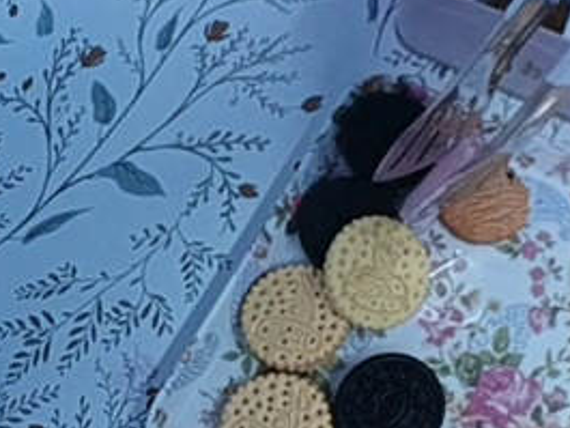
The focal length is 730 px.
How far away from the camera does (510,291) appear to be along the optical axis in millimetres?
316

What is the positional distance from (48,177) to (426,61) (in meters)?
0.210

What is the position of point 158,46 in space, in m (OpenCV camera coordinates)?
(-0.070, -0.095, 0.403)

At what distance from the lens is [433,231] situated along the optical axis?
1.090ft

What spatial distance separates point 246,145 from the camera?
0.369 m

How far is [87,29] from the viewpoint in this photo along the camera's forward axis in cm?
41.7

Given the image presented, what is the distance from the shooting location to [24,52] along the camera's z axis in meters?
0.419

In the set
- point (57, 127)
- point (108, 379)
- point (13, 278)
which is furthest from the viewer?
point (57, 127)

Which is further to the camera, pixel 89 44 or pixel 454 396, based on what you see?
pixel 89 44

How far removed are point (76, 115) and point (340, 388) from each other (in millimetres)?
211

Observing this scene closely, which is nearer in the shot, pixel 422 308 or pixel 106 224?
pixel 422 308

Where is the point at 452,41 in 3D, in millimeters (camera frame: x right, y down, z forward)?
(83, -83, 347)

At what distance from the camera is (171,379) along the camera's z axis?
30.8 cm

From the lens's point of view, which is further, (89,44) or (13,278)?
(89,44)

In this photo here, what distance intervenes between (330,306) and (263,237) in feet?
0.146

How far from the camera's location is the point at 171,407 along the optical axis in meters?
0.315

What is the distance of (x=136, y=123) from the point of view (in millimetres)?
385

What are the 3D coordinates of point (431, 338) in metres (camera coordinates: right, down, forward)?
(0.064, 0.053, 0.313)

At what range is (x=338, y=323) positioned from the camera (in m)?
0.311

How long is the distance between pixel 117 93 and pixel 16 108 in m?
0.063

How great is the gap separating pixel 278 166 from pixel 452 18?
111 millimetres

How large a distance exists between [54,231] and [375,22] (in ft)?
0.668

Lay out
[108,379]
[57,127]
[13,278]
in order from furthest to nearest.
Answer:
[57,127], [13,278], [108,379]
